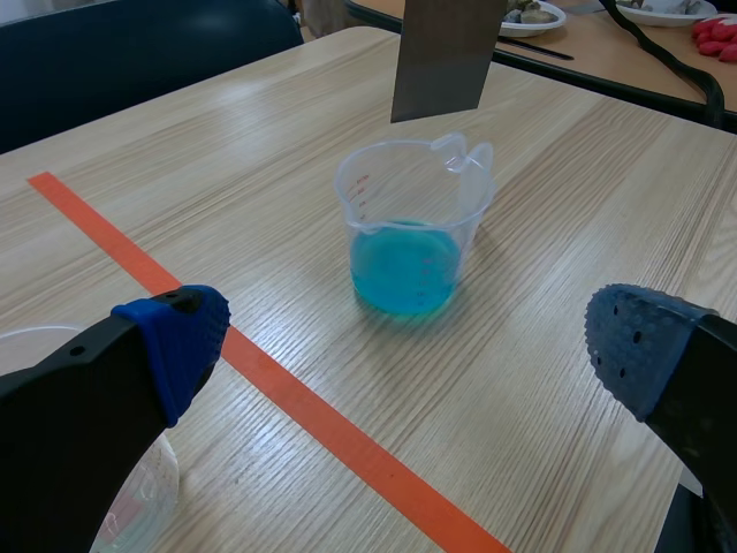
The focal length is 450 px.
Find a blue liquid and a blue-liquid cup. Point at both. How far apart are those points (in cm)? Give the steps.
Blue liquid: pixel (403, 267), depth: about 28.1 cm
Blue-liquid cup: pixel (416, 196), depth: about 32.6 cm
Difference across the image: about 5.5 cm
Depth difference = 32.6 - 28.1 = 4.5 cm
Total distance = sqrt(difference across the image^2 + depth difference^2) = sqrt(5.5^2 + 4.5^2) = 7.1 cm
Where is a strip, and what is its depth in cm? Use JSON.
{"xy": [443, 523], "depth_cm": 22.2}
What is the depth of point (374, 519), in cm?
22.5
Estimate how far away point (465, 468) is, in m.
0.241
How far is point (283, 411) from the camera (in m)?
0.262
